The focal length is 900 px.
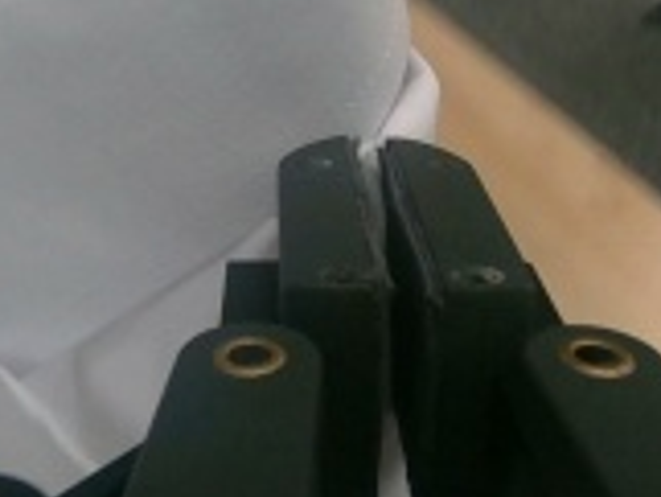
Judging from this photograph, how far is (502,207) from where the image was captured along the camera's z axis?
36.7cm

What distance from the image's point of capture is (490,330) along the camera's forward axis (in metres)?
0.073

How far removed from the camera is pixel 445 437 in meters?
0.076

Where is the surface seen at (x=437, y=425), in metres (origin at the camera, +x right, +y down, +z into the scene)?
(0.009, 0.014, 0.075)

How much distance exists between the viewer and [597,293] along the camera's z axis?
1.154 feet

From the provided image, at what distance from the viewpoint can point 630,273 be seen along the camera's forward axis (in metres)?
0.362

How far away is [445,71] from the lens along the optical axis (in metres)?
0.405

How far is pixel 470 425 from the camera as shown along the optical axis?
0.247ft

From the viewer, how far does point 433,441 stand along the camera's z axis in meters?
0.076

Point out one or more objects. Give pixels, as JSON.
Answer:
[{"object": "collar", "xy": [125, 117]}]
